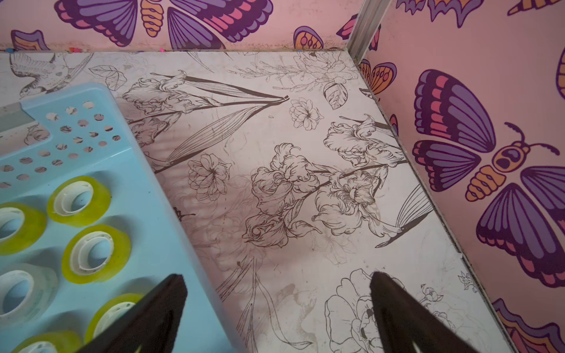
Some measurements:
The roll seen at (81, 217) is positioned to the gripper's left.
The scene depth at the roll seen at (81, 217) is 20.3 centimeters.
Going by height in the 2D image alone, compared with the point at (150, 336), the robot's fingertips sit higher.
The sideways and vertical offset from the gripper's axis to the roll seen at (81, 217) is 20.2 centimeters to the left and 4.1 centimeters down.
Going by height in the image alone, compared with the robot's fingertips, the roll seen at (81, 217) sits higher.
